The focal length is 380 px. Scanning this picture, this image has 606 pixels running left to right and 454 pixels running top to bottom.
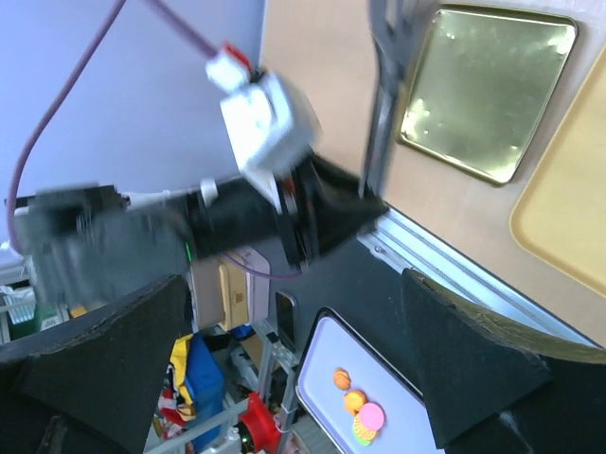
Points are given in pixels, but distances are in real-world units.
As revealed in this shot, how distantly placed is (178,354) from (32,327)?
112.6 centimetres

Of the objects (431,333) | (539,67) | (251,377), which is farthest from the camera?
(251,377)

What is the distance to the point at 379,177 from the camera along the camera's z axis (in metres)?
0.297

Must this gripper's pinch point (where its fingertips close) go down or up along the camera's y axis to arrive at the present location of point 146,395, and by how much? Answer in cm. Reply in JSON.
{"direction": "down", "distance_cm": 3.1}

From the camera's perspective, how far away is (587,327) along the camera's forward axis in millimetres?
392

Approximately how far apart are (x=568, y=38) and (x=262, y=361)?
3.014 feet

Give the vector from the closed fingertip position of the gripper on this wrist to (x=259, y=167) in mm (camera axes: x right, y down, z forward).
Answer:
(-19, -53, 55)

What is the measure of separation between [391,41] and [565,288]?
0.356m

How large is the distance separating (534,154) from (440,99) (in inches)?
5.20

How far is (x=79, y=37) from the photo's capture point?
609 millimetres

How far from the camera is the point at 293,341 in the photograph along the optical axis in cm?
87.6

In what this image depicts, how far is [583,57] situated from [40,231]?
1.550 ft

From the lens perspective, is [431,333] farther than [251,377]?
No

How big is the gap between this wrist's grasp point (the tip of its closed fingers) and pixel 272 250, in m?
0.734

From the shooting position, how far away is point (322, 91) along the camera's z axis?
2.073 feet

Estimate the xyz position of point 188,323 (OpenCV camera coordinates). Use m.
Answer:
(-0.257, 0.207, 0.828)

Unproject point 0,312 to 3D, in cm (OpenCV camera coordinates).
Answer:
(-174.9, 47.7, 212.7)

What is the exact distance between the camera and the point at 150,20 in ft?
2.156

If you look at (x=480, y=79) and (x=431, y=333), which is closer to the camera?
(x=431, y=333)

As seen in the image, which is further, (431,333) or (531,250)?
(531,250)

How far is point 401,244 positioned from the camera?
1.877ft

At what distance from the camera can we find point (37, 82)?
1.996 ft

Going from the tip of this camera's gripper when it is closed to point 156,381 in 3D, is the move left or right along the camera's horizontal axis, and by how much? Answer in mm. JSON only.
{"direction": "left", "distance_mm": 42}

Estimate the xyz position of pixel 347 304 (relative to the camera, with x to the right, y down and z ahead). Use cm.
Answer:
(8.1, 13.9, 70.2)

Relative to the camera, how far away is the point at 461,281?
1.647ft

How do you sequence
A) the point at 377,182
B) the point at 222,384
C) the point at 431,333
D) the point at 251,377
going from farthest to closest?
the point at 251,377
the point at 222,384
the point at 377,182
the point at 431,333

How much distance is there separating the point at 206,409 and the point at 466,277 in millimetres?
1697
